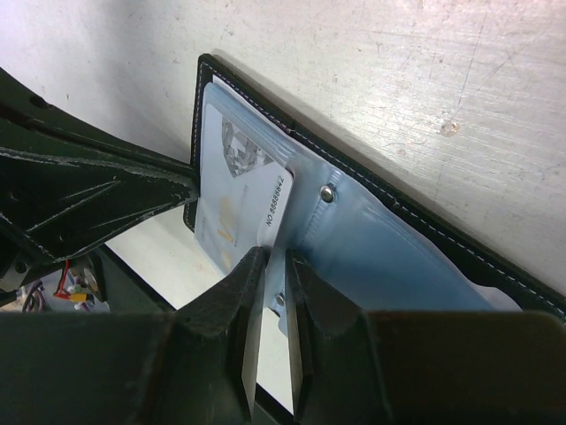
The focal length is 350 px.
- the card holder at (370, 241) lateral offset from jaws: Right by 3 cm.
- lateral correction for the white credit card: Left.
- the white credit card forward offset from fingertips along the tool axis: 2 cm.
